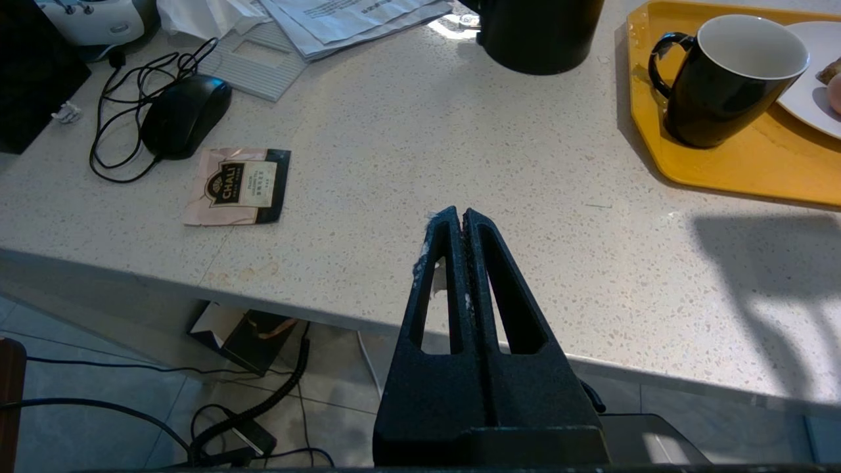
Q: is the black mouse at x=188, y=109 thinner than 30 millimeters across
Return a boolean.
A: False
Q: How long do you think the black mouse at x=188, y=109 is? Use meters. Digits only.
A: 0.111
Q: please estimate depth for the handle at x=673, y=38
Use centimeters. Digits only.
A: 40.4
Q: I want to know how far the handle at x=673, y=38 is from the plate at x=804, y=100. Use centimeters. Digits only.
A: 18.0
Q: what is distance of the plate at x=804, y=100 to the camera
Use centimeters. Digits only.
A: 44.9
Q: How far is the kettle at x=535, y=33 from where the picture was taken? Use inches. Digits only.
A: 18.3
